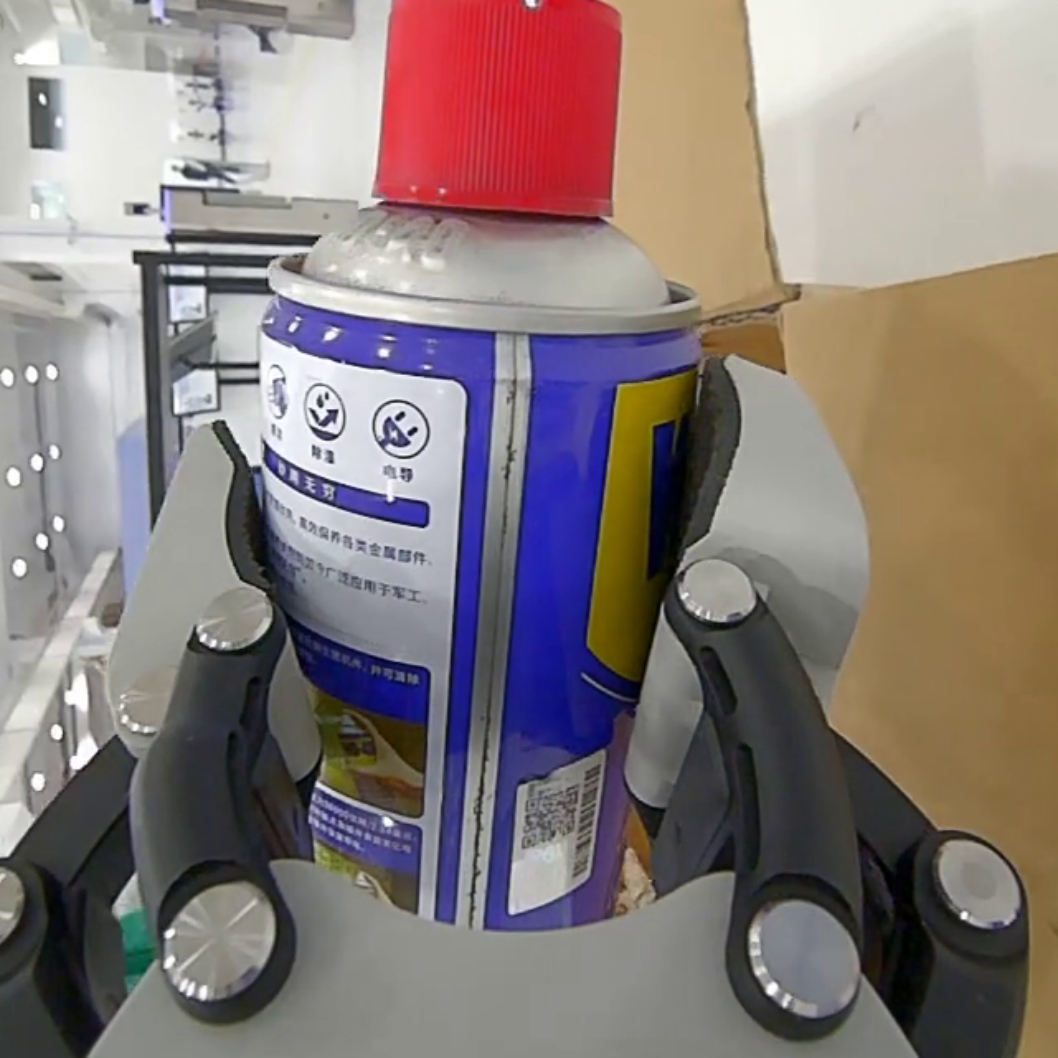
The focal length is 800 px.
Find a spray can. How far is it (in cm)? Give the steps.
Position in the image: (499, 583)
Endpoints: (263, 439), (684, 470)
Size in the image = √((684 - 263)² + (470 - 439)²) = 422 px
True size ≈ 5.4 cm
Distance from the camera = focal length · true size / size in the image = 800 · 5.4 / 422 = 10.2 cm
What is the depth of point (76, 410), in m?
6.122
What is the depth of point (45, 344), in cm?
605.3
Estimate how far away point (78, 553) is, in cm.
620.1
